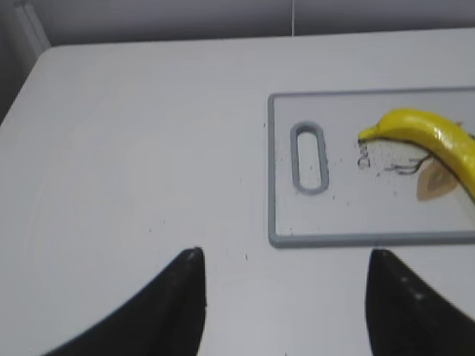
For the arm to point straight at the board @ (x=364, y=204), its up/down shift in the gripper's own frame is 120 mm down.
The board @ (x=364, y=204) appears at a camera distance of 447 mm.
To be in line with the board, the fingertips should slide 88 mm to the right.
